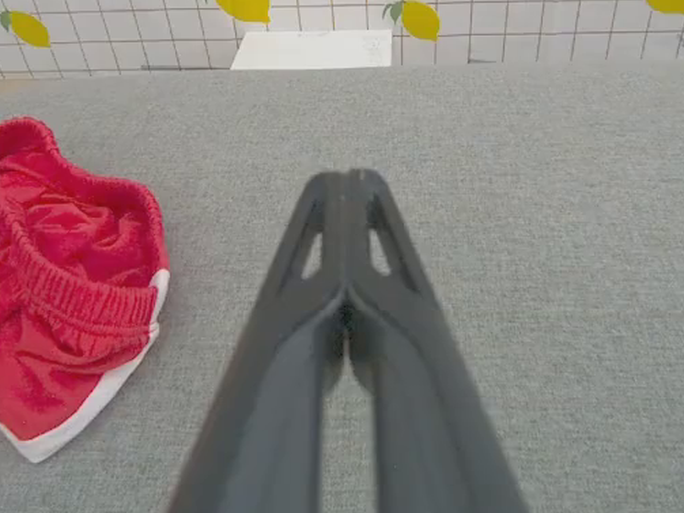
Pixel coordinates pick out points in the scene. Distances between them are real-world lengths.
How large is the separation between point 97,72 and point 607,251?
91.2 centimetres

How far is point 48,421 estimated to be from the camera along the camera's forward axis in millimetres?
247

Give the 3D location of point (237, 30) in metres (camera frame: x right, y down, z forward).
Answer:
(-0.157, -0.333, 0.945)

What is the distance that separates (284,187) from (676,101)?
0.777 feet

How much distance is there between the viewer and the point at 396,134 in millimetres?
378

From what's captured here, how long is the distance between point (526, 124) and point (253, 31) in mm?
666

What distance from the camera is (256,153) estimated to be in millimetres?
375

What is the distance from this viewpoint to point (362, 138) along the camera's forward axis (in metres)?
0.38

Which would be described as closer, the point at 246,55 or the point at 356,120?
the point at 356,120

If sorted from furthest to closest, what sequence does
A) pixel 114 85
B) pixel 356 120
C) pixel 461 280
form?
1. pixel 114 85
2. pixel 356 120
3. pixel 461 280

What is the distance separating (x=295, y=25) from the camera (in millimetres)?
935

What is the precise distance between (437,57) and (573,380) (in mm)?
773

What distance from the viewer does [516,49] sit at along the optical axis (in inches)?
36.93

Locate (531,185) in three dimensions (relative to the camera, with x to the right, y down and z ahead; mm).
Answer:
(93, -36, 336)

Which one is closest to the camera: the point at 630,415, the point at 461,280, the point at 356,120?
the point at 630,415

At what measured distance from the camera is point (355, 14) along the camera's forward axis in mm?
916

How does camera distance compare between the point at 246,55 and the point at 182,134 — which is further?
the point at 246,55

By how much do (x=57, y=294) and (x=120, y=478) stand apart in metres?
0.07

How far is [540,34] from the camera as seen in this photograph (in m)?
0.92

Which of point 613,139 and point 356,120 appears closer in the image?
point 613,139

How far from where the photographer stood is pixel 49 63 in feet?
3.29

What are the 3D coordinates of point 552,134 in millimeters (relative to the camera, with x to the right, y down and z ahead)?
(115, -68, 368)

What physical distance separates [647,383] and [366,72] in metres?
0.27
